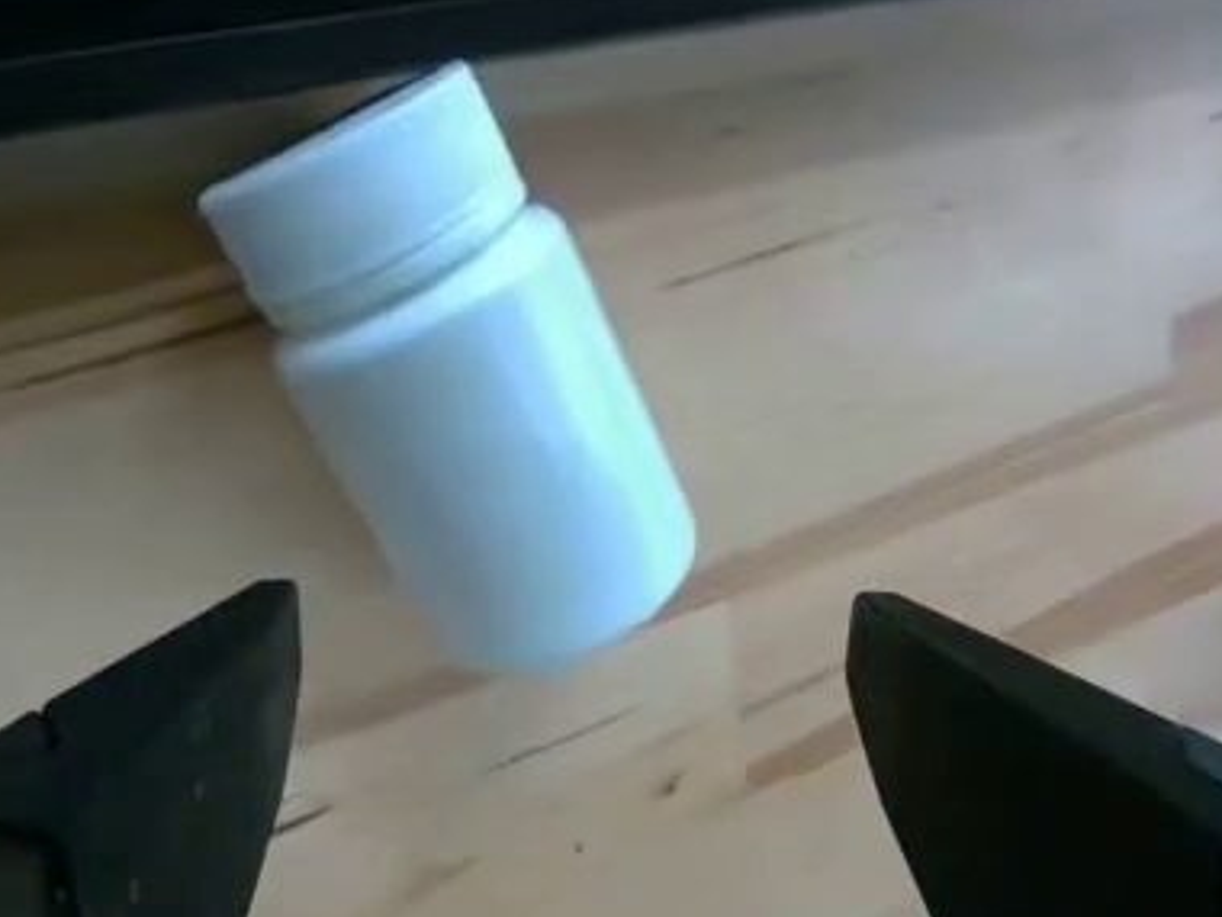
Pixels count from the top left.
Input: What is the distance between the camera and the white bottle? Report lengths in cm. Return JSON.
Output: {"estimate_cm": 12}
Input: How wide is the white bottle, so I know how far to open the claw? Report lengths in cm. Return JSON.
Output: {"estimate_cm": 4}
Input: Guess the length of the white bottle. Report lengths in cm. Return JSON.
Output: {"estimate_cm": 7}
